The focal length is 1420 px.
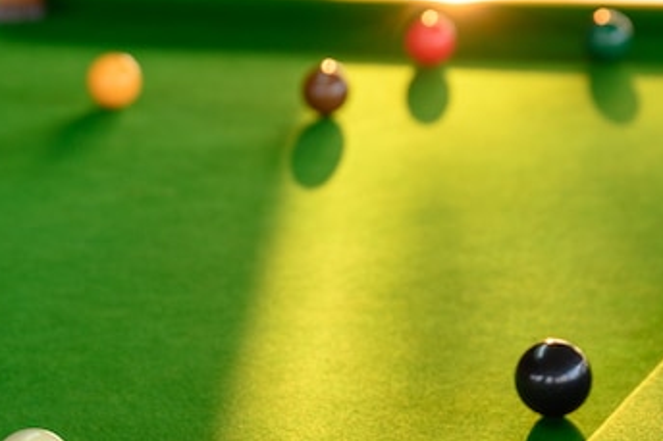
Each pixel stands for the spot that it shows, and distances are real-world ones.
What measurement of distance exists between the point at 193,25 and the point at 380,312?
1468 mm

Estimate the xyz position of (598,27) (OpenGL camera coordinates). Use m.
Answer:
(0.48, 0.35, -2.63)

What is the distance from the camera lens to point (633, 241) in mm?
1931

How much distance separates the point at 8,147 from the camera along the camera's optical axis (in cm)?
246

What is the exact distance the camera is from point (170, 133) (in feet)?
8.11

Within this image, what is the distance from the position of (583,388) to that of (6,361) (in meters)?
0.66

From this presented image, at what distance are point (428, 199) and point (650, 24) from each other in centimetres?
84

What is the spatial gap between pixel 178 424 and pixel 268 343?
0.76 feet

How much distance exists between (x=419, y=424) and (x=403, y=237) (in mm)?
584

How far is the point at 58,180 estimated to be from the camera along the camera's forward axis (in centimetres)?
227

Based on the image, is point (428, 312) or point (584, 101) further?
point (584, 101)

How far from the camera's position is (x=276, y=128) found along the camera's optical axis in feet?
8.10

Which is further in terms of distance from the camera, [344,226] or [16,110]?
[16,110]

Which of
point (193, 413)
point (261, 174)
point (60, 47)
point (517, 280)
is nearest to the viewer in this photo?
point (193, 413)

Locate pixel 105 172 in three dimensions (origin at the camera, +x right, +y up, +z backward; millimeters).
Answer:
(-366, 78, -2285)

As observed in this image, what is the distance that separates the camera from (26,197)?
2.21 m

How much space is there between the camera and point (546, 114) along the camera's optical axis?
2466mm

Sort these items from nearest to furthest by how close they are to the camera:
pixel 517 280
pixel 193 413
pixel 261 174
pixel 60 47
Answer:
pixel 193 413 < pixel 517 280 < pixel 261 174 < pixel 60 47

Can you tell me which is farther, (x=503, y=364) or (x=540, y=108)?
(x=540, y=108)

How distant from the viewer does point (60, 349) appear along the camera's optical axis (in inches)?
65.4

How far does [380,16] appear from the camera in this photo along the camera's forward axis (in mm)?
2866

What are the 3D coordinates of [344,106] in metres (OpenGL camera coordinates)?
(0.02, 0.20, -2.53)

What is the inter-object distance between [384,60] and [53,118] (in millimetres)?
657
